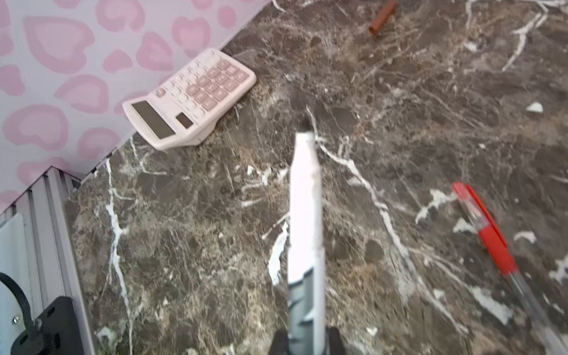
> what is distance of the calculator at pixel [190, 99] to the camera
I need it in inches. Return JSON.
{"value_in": 15.1}
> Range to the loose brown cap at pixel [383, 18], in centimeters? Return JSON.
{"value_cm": 32.5}
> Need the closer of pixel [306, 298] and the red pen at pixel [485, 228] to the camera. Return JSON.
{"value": "pixel [306, 298]"}
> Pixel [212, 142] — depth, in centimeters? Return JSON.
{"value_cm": 36.8}
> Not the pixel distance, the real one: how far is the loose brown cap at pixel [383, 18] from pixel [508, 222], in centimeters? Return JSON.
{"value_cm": 23.5}
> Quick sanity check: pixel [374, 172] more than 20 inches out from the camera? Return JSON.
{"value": false}
